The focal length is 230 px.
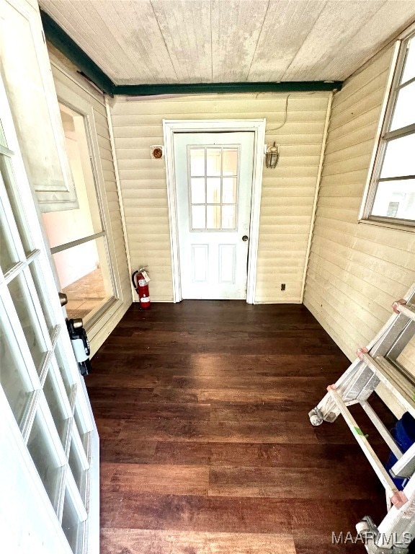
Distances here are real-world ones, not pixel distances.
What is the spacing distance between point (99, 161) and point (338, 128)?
2.36 metres

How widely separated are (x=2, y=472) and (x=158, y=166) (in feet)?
8.64

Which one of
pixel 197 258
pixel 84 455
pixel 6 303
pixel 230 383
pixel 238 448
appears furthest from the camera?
pixel 197 258

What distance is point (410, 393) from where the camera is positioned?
38.1 inches

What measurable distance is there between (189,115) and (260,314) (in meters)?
2.33

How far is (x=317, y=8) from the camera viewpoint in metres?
1.34

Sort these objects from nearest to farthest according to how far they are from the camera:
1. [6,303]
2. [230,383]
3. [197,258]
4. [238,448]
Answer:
1. [6,303]
2. [238,448]
3. [230,383]
4. [197,258]

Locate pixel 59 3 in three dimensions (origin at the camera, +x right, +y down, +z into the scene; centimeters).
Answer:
(-85, -157, 131)

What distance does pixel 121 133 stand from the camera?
2.46 metres

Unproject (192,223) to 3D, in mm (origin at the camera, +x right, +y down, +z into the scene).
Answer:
(-189, -647, 2787)

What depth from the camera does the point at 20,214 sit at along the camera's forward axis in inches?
32.6

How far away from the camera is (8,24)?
958 millimetres

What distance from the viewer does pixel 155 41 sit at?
63.5 inches

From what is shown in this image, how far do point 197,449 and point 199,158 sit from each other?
8.65 ft

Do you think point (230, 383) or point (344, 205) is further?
point (344, 205)

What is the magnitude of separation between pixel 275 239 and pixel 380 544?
240cm

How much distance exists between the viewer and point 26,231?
0.86 m

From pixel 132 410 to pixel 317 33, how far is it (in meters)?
2.85

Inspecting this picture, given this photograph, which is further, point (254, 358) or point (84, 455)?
point (254, 358)

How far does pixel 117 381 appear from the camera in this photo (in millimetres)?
1810

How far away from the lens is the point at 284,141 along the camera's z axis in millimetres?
2434

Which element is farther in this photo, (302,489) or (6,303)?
(302,489)

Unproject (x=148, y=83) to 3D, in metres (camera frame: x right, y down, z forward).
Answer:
(-0.57, -1.89, 2.22)
